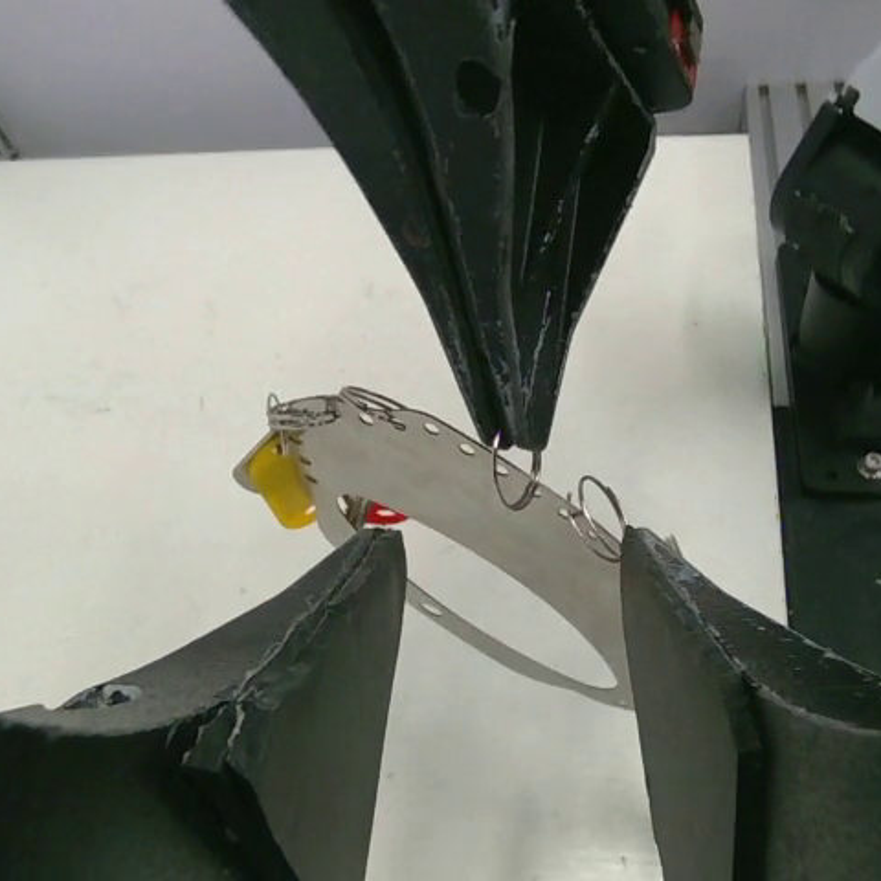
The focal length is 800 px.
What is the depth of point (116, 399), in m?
0.501
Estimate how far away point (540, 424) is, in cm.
18.0
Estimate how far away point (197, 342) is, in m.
0.524
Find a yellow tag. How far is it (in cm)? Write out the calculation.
Pixel: (270, 468)
Edge pixels: (254, 451), (315, 519)
Apparent span = sqrt((315 - 254)^2 + (519 - 451)^2) = 91 px
Physical span ≈ 2.8 cm
Distance = focal length * physical span / apparent span = 800 * 2.8 / 91 = 24.6 cm
